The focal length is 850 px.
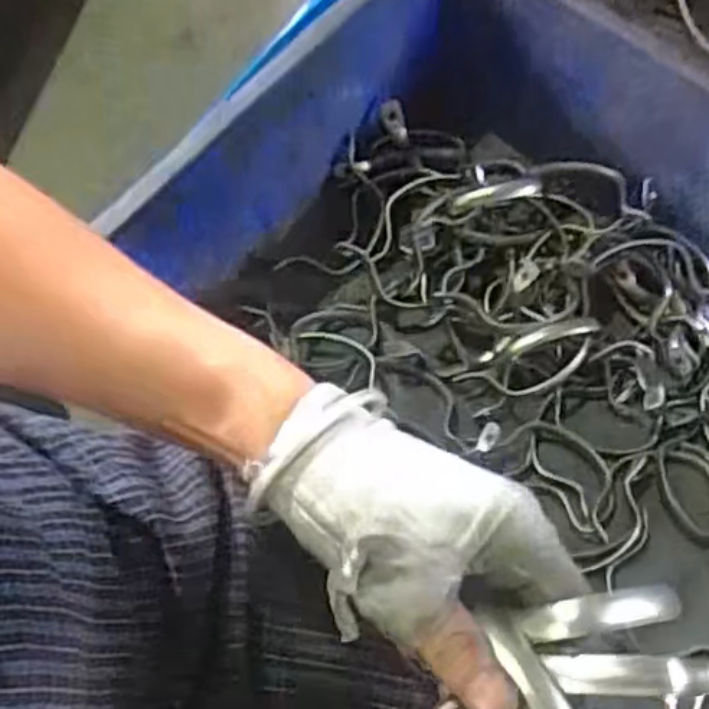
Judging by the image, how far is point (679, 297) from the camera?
25.18 inches

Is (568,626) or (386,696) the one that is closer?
(568,626)

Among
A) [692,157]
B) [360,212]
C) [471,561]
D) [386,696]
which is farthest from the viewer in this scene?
[360,212]

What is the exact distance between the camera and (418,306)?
2.157 ft

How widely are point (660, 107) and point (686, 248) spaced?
105 millimetres

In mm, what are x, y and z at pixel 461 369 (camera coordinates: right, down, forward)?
(85, 16, 662)

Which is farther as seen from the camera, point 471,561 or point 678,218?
point 678,218

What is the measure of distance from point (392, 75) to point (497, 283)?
17.4 cm

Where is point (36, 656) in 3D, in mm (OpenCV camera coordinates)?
(-128, 123, 331)

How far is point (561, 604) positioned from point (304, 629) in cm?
24.1

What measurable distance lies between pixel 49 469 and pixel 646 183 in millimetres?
451

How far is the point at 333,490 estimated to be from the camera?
263mm

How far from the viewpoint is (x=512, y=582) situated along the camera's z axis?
0.264 metres

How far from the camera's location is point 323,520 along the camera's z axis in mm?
259

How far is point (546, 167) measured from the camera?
26.86 inches

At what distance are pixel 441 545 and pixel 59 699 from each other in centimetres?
19.1

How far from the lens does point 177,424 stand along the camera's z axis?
0.971 ft

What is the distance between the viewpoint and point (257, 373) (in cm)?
28.5

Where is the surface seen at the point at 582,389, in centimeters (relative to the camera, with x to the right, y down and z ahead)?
(17.8, 3.1, 65.4)

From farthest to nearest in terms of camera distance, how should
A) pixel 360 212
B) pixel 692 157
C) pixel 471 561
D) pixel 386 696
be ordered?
pixel 360 212 > pixel 692 157 > pixel 386 696 > pixel 471 561

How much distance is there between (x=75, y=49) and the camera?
1.388 m

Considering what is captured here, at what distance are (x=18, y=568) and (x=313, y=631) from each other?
7.19 inches

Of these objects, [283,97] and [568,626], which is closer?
[568,626]
